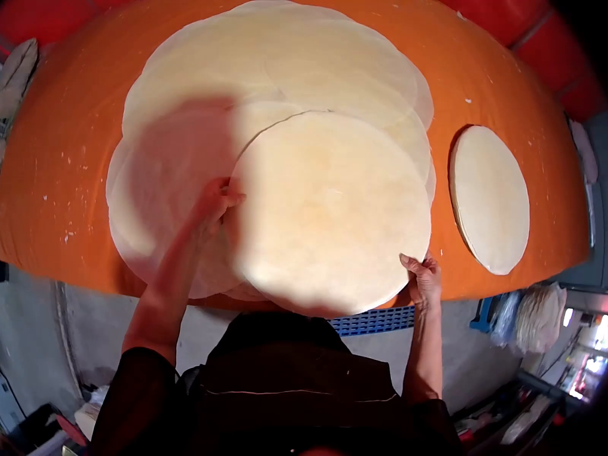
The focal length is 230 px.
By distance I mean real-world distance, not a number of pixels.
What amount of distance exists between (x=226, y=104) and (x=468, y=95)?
2.334 ft

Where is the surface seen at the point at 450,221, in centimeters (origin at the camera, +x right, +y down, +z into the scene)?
(34.7, -1.7, 47.0)

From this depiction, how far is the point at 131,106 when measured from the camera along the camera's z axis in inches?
15.23

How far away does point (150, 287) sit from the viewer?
10.53 inches

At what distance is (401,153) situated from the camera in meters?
0.449

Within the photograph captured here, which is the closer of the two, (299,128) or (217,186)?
(217,186)

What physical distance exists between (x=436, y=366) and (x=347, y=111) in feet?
1.732

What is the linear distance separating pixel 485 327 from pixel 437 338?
5.182 feet

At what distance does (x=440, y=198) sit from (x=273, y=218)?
0.380 m

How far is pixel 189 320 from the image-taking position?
1118mm

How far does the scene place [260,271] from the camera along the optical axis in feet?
1.273

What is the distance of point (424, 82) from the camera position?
0.484 m

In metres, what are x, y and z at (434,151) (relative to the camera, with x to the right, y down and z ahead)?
(0.311, -0.177, 0.467)

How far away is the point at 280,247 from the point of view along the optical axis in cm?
39.2

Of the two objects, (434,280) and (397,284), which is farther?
(397,284)

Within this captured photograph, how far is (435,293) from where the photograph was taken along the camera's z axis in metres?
0.352

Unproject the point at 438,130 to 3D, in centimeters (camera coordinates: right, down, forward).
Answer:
(34.1, -23.7, 47.3)

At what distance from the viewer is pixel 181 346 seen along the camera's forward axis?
1191 mm

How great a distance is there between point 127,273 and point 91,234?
14.3cm

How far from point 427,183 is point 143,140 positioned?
61.7 cm
